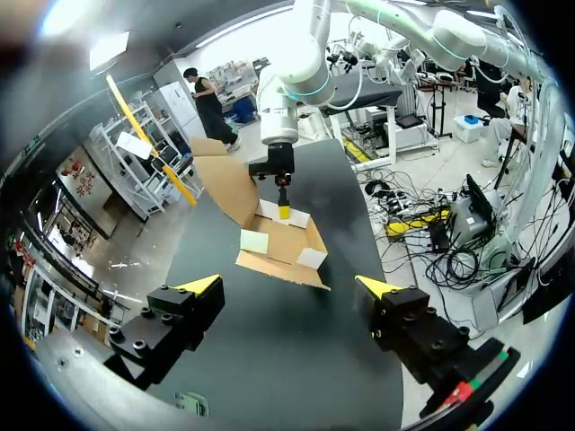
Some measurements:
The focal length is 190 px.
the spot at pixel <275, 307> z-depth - 38.0 centimetres
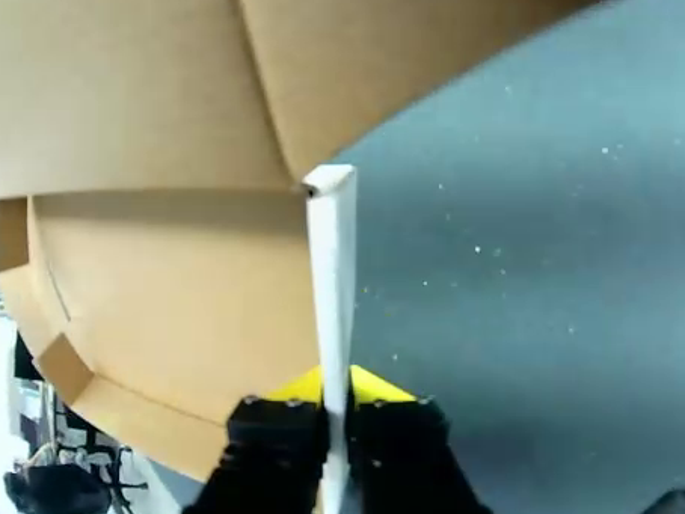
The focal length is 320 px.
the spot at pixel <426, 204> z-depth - 17.2 centimetres
